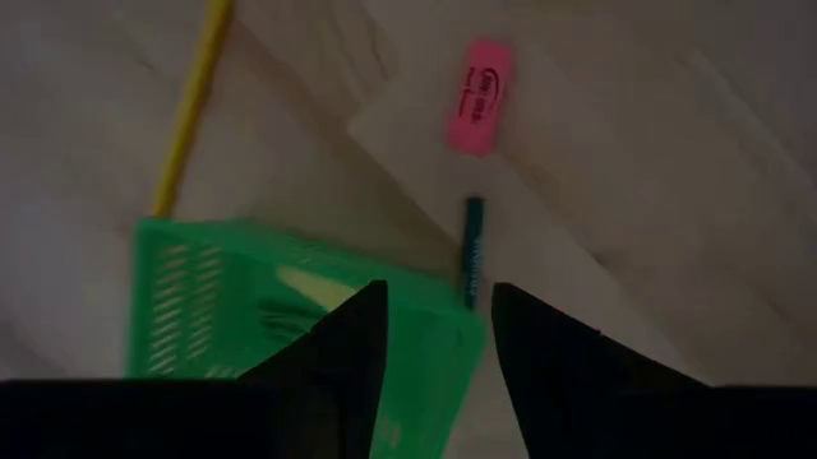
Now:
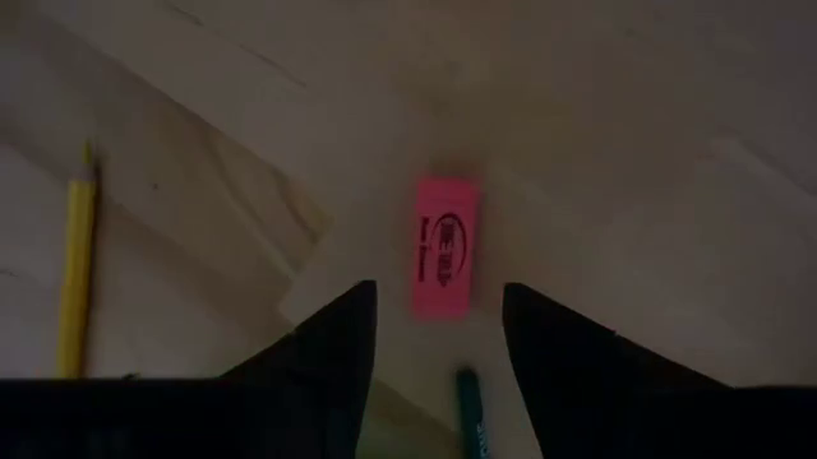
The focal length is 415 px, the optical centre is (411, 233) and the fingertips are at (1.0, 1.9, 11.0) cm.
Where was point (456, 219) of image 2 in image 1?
[494, 74]
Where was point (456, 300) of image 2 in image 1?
[482, 140]
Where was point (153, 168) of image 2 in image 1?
out of view
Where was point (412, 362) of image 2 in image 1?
[437, 185]
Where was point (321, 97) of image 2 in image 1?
out of view
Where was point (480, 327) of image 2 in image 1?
[496, 167]
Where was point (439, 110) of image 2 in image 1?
out of view
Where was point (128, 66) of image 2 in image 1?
out of view
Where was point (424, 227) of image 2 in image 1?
[470, 75]
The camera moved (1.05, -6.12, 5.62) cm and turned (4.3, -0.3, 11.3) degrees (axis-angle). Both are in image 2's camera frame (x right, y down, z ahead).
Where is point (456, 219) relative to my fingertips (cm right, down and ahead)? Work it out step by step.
Same point in image 1: (494, 74)
Lens distortion: small
Without the rotation = (494, 74) rotated by (-4.3, 0.3, -11.3) degrees = (465, 96)
Disparity in y = 96 - 219 = -123 px
Pixels from centre = 96 - 233 = -137 px
Depth = (focal length * move down - pixels from centre * move ahead) / disparity = (415 * (-6.12) - (-137) * 5.62) / (-123) = (-2539.8 - (-769.94)) / (-123) = -1769.86 / (-123) = 14.4 cm
Right of the camera = (x - centre x) * depth / focal length = (456 - 411) * 14.4 / 415 = 1.6 cm
Down from the camera = (y - centre y) * depth / focal length = (219 - 233) * 14.4 / 415 = -0.5 cm
From the fingertips = (right, down, depth) - fingertips = (1.6, -0.5, 14.4) - (1.0, 1.9, 11.0) = (0.6, -2.4, 3.4) cm
Is that point where the fingertips would close? no
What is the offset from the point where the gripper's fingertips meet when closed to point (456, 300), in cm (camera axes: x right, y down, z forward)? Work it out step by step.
Same point in image 1: (482, 140)
Lens distortion: small
Without the rotation = (482, 140) rotated by (-4.3, 0.3, -11.3) degrees = (467, 160)
Disparity in y = 160 - 300 = -140 px
Pixels from centre = 160 - 233 = -73 px
Depth = (focal length * move down - pixels from centre * move ahead) / disparity = (415 * (-6.12) - (-73) * 5.62) / (-140) = (-2539.8 - (-410.26)) / (-140) = -2129.54 / (-140) = 15.2 cm
Right of the camera = (x - centre x) * depth / focal length = (456 - 411) * 15.2 / 415 = 1.6 cm
Down from the camera = (y - centre y) * depth / focal length = (300 - 233) * 15.2 / 415 = 2.5 cm
From the fingertips = (right, down, depth) - fingertips = (1.6, 2.5, 15.2) - (1.0, 1.9, 11.0) = (0.6, 0.6, 4.2) cm
Is that point where the fingertips would close? no
